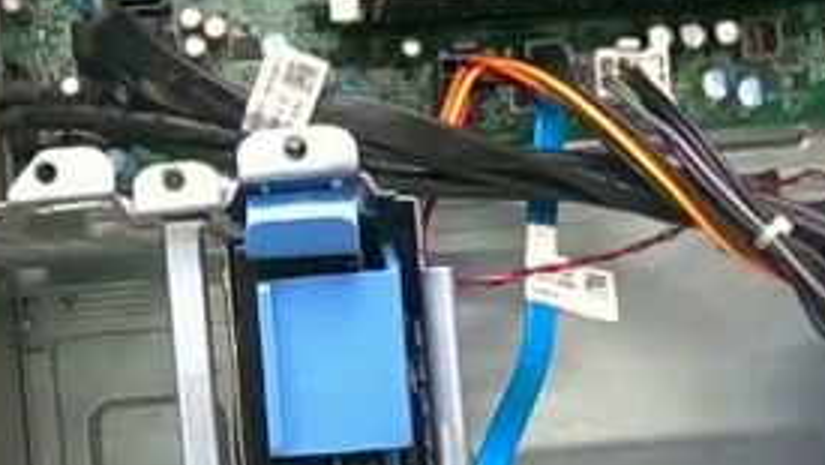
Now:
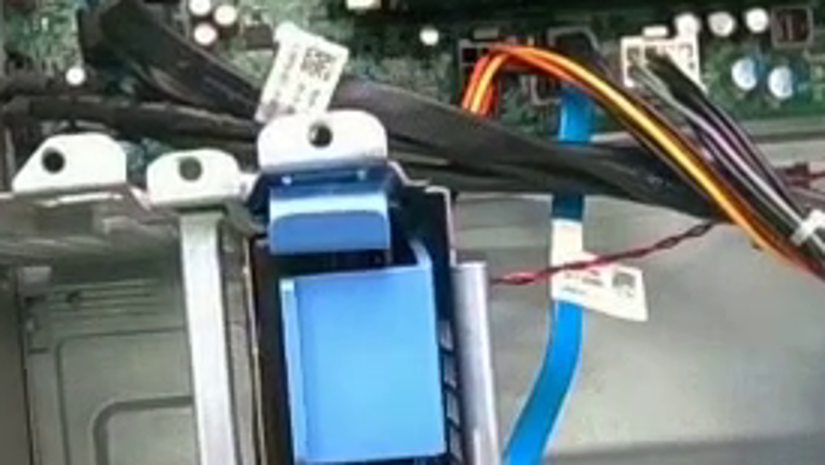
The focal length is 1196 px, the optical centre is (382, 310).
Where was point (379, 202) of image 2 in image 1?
[350, 210]
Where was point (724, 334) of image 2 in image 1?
[697, 334]
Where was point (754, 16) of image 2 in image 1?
[724, 28]
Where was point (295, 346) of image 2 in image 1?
[271, 346]
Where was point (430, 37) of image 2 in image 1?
[412, 48]
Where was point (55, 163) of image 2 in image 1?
[47, 174]
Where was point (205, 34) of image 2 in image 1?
[195, 45]
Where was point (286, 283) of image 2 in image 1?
[262, 286]
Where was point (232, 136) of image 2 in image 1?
[219, 144]
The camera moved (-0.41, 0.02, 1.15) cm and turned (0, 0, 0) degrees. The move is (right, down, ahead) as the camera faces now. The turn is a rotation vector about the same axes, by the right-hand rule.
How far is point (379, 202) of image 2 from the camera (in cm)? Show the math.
In image 1: (350, 210)
Lens distortion: small
With the camera's turn undone = (350, 210) rotated by (0, 0, 0) degrees = (350, 210)
Disparity in x = 350 − 379 = -29 px
Pixels from centre = 350 − 382 = -32 px
Depth = (focal length × move right − pixels from centre × move ahead) / disparity = (1196 × (-0.41) − (-32) × 1.15) / (-29) = (-490.36 − (-36.8)) / (-29) = -453.56 / (-29) = 15.6 cm
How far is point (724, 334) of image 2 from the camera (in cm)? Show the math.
In image 1: (697, 334)
Lens distortion: small
With the camera's turn undone = (697, 334) rotated by (0, 0, 0) degrees = (697, 334)
Disparity in x = 697 − 724 = -27 px
Pixels from centre = 697 − 382 = 315 px
Depth = (focal length × move right − pixels from centre × move ahead) / disparity = (1196 × (-0.41) − 315 × 1.15) / (-27) = (-490.36 − 362.25) / (-27) = -852.61 / (-27) = 31.6 cm
